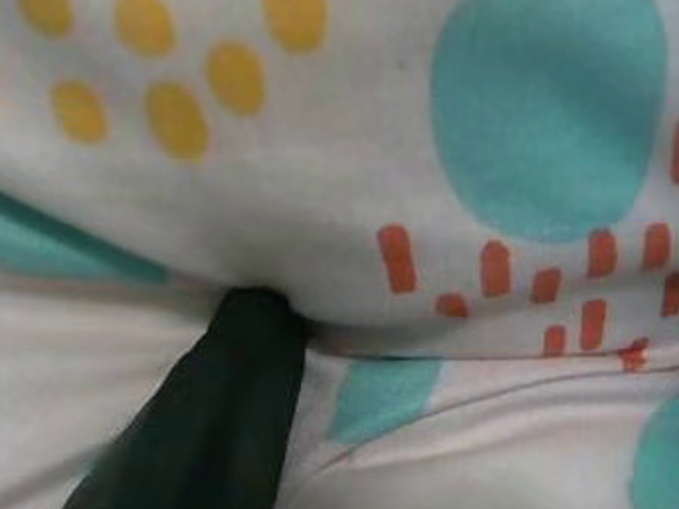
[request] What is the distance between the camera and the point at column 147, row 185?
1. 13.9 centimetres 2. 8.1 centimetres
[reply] 2
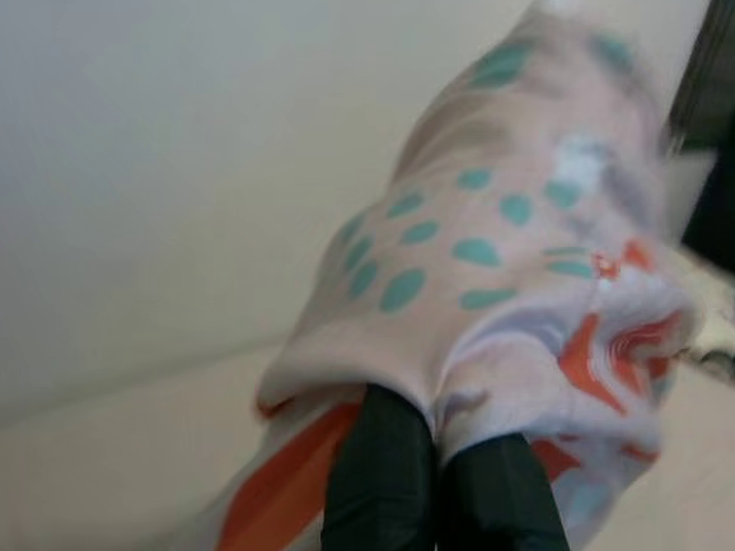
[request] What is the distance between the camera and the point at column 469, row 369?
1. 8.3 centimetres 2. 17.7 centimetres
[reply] 1
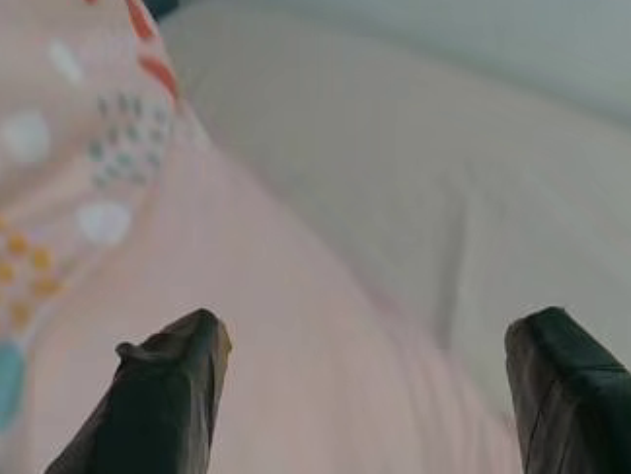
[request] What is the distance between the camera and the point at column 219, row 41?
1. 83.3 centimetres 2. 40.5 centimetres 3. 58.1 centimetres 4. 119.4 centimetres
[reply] 1
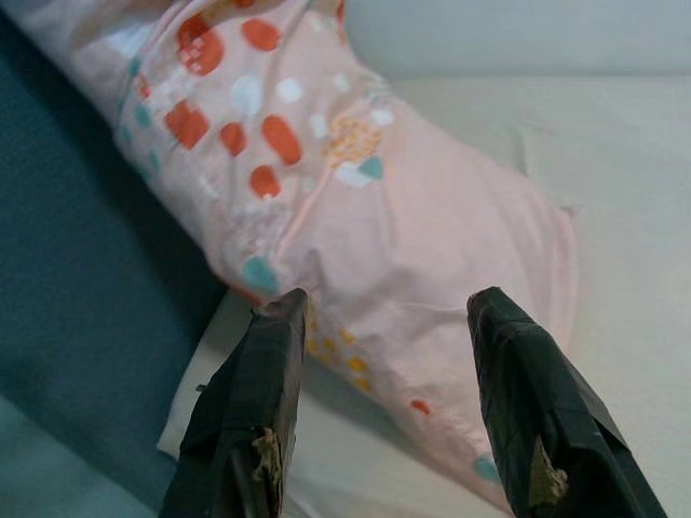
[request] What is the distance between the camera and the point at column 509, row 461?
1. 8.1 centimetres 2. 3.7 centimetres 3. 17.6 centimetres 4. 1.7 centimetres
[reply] 1
